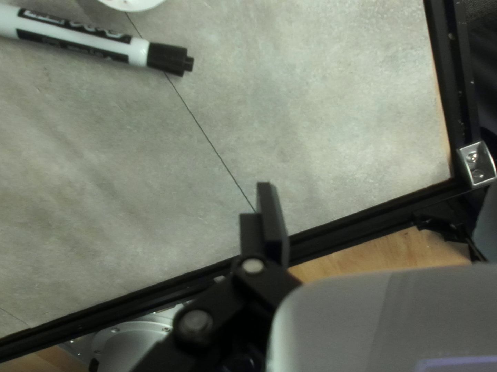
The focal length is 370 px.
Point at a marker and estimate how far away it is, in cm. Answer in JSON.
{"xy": [10, 21], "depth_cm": 21.0}
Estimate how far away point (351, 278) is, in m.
0.08
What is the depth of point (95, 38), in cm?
21.6
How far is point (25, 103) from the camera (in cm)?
25.7
